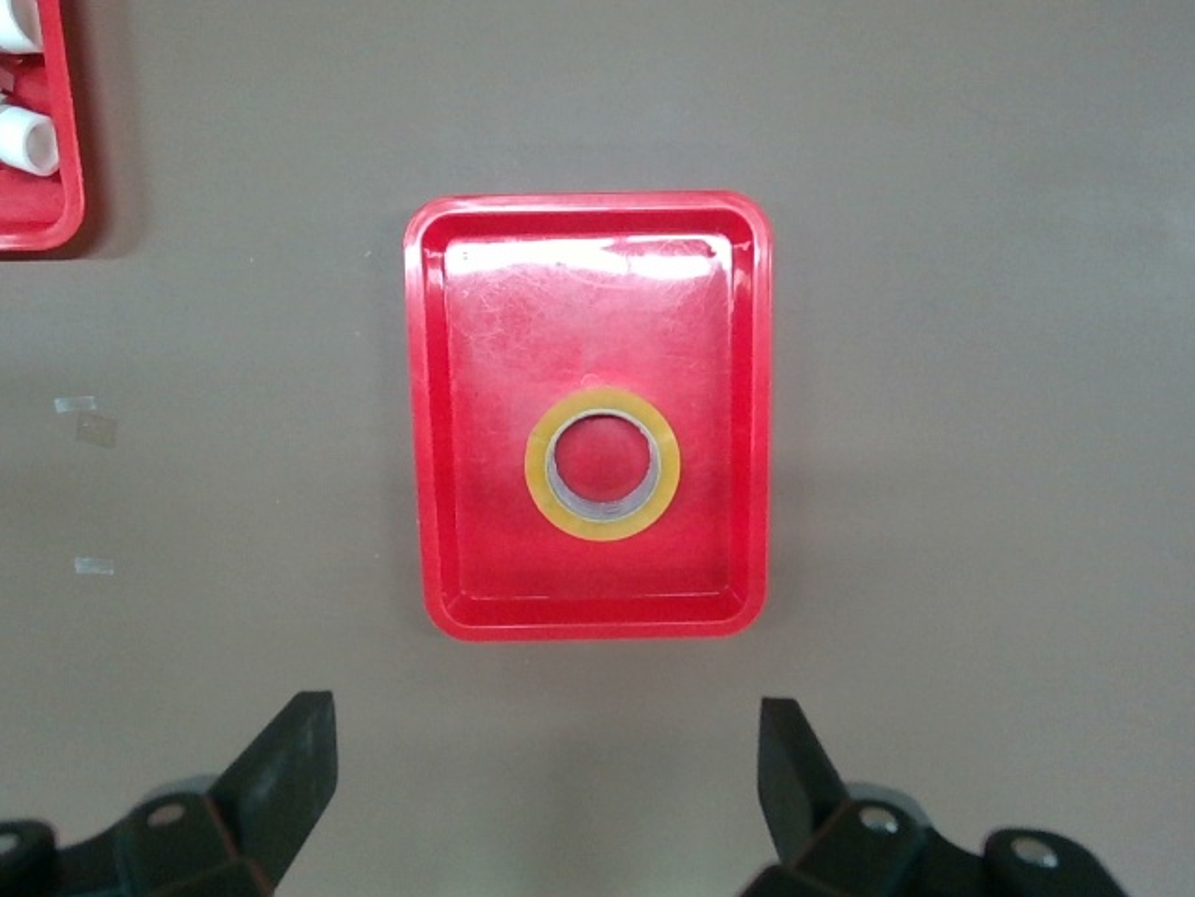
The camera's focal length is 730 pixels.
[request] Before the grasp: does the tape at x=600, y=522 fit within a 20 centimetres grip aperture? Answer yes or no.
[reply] yes
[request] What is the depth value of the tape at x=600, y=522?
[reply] 525 millimetres
